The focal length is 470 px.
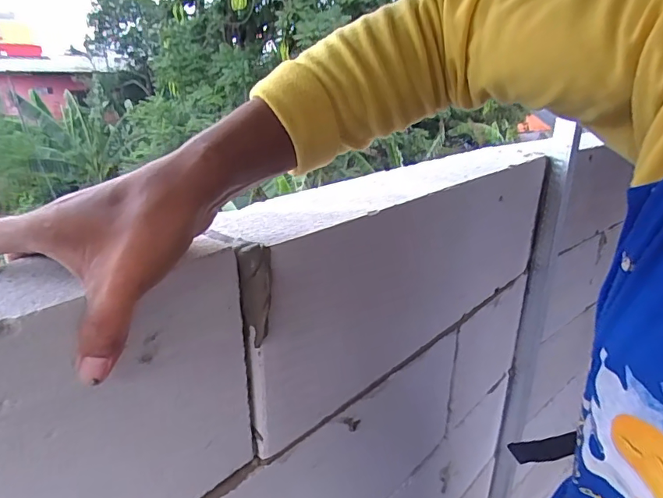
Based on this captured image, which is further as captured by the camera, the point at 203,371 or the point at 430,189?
the point at 430,189

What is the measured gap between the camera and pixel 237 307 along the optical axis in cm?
35.7

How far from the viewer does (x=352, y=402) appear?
49.8cm

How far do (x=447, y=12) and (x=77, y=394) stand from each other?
34.3cm

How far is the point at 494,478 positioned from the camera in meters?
0.983

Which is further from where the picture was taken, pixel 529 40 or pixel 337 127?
pixel 337 127

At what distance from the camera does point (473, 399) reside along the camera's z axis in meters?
0.783

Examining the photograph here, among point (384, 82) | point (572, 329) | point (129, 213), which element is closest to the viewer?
point (129, 213)

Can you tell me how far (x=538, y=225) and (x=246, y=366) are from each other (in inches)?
24.01

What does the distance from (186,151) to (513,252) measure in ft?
2.005

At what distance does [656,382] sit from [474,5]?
25.1 centimetres

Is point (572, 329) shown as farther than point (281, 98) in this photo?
Yes

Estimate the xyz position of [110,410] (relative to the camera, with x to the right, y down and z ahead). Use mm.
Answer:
(-140, 102, 298)

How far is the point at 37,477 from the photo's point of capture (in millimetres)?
272

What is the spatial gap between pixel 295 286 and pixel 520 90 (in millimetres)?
219

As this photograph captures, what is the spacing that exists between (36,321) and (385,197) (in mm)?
334

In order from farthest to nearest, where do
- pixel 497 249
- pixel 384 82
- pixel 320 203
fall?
pixel 497 249
pixel 320 203
pixel 384 82

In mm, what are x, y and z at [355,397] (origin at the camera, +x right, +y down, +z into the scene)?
(25, 157, 500)

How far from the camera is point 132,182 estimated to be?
11.16 inches

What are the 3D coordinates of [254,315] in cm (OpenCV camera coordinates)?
(-5.9, 5.1, 36.4)

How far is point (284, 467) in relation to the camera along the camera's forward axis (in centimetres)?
43.4

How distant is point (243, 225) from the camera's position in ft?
1.297

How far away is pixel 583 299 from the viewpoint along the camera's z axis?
1.094m
